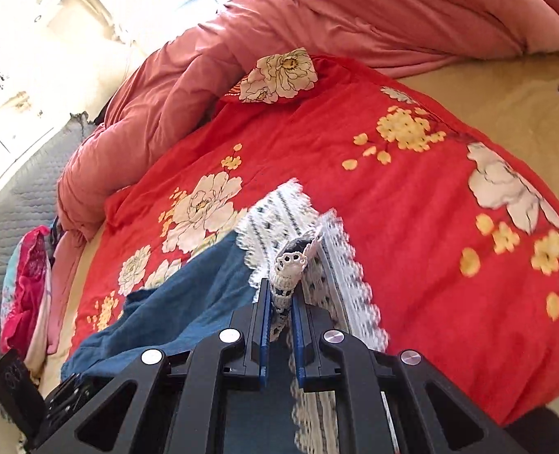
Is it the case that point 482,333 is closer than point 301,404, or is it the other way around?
point 482,333

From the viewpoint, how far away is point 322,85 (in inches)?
15.12

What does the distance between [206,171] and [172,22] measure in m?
2.73

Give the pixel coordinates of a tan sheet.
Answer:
[520, 91]

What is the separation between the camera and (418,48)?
295mm

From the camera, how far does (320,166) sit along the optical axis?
0.29 meters

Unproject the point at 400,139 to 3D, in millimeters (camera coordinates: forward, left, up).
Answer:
(245, -135, 97)

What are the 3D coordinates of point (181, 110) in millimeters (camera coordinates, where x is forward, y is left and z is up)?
(503, 226, 268)

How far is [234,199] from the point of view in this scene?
35.8 cm

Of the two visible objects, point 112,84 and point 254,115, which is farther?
point 112,84

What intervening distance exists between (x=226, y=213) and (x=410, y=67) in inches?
15.35

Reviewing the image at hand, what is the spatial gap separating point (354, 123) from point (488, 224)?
0.725 feet

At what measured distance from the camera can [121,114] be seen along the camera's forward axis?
60.7cm

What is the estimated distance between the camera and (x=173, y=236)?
391 mm

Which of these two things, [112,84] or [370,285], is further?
[112,84]

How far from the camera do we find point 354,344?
73 mm

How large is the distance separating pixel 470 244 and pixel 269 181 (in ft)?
0.84

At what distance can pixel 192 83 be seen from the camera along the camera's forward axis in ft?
1.51
